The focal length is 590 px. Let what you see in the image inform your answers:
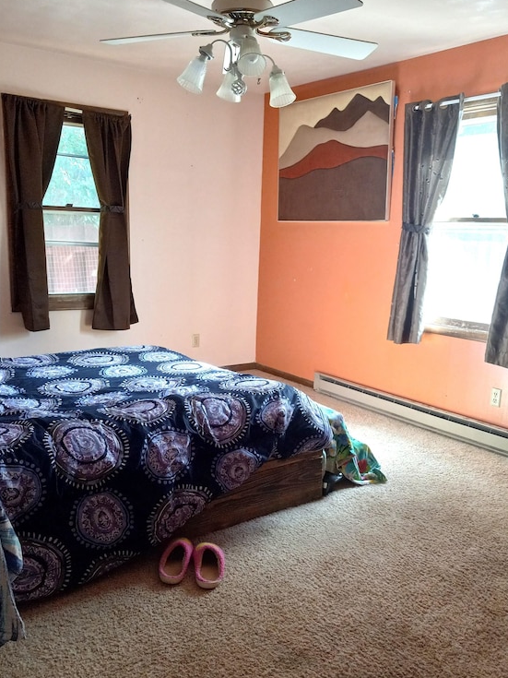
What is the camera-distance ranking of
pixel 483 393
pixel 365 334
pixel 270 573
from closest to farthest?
1. pixel 270 573
2. pixel 483 393
3. pixel 365 334

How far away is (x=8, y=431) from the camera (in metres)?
2.02

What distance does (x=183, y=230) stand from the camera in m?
4.67

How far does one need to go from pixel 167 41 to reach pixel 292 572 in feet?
9.95

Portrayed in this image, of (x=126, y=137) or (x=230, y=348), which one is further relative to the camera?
(x=230, y=348)

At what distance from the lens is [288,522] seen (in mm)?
2565

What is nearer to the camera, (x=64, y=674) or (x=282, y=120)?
(x=64, y=674)

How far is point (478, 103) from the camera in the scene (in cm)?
341

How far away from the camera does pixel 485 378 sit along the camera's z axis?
11.6ft

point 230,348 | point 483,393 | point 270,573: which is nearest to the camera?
point 270,573

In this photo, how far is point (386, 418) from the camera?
3.98 meters

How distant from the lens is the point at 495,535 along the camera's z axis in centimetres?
247

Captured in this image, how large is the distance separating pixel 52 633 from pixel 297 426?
1239 millimetres

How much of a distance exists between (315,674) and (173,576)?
644mm

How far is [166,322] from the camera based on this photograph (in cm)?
469

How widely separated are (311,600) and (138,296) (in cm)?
297

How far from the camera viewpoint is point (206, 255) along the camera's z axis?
483 centimetres

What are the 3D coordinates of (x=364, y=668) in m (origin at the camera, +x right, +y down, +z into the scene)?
(0.32, 0.95, 1.70)

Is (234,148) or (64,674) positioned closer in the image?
(64,674)

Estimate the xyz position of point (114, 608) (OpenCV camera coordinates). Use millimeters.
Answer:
(-464, 898, 1966)

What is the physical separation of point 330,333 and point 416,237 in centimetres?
109

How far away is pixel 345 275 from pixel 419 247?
0.76 m

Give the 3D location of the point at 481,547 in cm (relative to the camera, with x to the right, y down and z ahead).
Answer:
(92, 84, 237)
